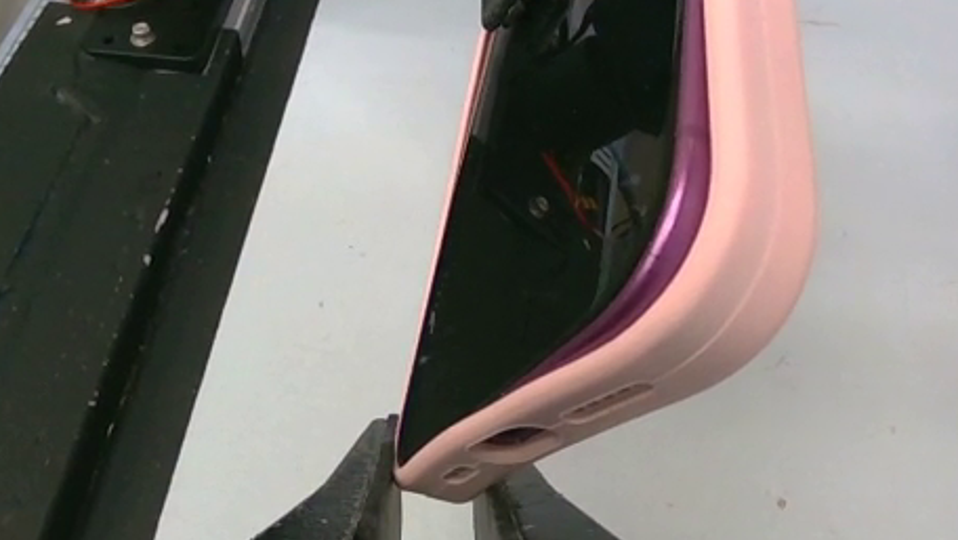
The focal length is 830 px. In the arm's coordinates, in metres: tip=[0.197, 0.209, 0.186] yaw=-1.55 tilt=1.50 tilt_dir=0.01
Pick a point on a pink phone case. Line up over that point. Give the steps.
Pink phone case: pixel (732, 295)
Spot straight below the gripper: (437, 440)
Gap right in the image: about 0.019 m
Gap up in the image: about -0.028 m (measured in the arm's xy plane; from this camera angle, the point appears above the landing spot)
Image right, in the arm's axes = (cos(yaw), sin(yaw)) = (cos(-1.55), sin(-1.55)) = (0.021, -1.000)
Image up, in the arm's axes = (-sin(yaw), cos(yaw)) = (1.000, 0.021)
Move = gap right * image right + gap up * image up = 0.019 * (0.021, -1.000) + (-0.028) * (1.000, 0.021) = (-0.028, -0.020) m
Target = tip + move = (0.197, 0.209) + (-0.028, -0.020) = (0.169, 0.189) m
Distance to move = sqrt((-0.028)^2 + (-0.020)^2) = 0.034 m
Already lined up (within 0.02 m)? 0.034 >= 0.02, so no
